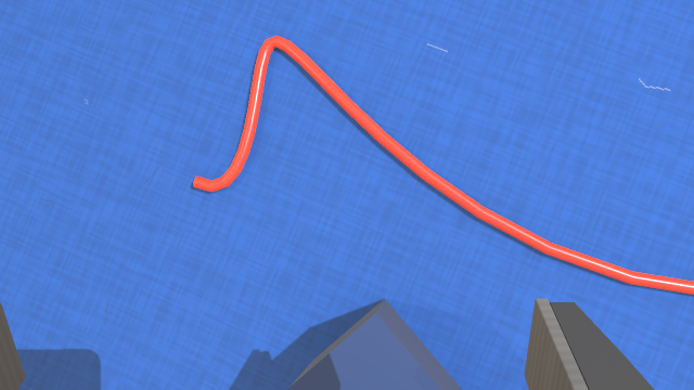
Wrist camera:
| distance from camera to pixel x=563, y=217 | 9.6 inches |
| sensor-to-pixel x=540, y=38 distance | 9.9 inches |
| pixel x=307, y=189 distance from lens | 10.1 inches |
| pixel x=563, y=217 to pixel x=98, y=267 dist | 7.5 inches |
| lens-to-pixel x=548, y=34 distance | 9.9 inches |
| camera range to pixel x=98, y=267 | 10.4 inches |
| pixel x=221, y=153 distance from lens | 10.3 inches |
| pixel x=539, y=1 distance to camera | 9.9 inches |
